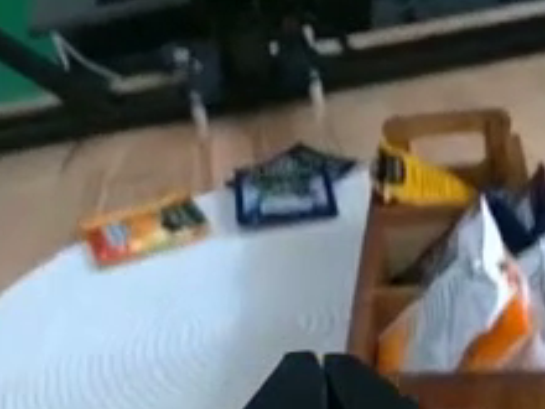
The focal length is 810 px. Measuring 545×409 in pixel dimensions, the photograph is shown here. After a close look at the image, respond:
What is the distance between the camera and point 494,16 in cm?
82.8

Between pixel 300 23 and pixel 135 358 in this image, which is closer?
pixel 135 358

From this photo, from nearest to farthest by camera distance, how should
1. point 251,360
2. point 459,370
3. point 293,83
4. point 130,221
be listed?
point 459,370, point 251,360, point 130,221, point 293,83

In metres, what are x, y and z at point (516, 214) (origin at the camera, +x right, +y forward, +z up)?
(0.102, 0.339, -0.005)

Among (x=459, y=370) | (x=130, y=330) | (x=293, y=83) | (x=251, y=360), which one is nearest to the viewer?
(x=459, y=370)

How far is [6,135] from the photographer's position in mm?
750

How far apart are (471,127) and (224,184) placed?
204 millimetres

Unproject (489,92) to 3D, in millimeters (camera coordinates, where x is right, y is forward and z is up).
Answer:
(179, 676, 91)

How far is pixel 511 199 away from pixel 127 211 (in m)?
0.29

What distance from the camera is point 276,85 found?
0.74m

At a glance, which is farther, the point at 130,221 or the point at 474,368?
the point at 130,221

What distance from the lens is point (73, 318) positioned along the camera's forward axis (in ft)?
1.47

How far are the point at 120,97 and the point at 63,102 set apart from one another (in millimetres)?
53

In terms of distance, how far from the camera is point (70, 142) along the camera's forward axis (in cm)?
75.1

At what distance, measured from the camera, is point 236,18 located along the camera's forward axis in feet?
2.37

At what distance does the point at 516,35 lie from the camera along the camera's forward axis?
30.07 inches

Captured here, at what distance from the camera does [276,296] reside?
0.43 metres

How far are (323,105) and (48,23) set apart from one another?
427mm

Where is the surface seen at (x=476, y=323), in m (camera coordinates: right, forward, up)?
(0.067, 0.266, -0.040)

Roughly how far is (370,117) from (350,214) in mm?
187

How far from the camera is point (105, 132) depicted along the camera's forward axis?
75.7 centimetres

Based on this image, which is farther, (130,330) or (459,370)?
(130,330)

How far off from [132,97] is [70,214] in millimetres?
210
